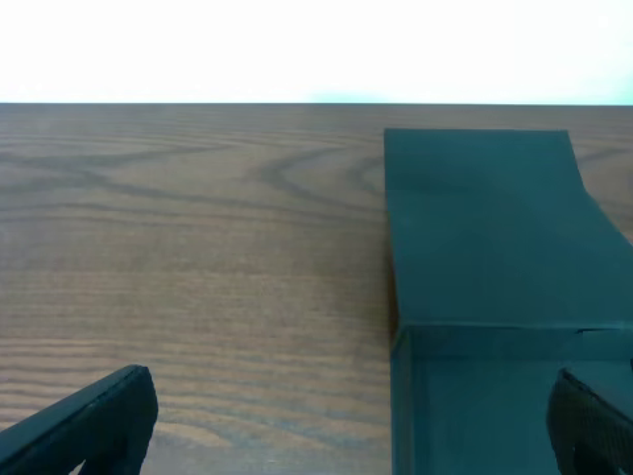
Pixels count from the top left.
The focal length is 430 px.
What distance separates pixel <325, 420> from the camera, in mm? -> 334 millimetres
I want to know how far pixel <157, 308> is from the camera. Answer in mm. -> 389 millimetres
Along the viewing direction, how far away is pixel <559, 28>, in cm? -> 40.9 centimetres
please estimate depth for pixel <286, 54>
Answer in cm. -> 46.8 centimetres
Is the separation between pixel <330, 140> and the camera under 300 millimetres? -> no
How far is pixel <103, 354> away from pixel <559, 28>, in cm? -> 52.5 centimetres
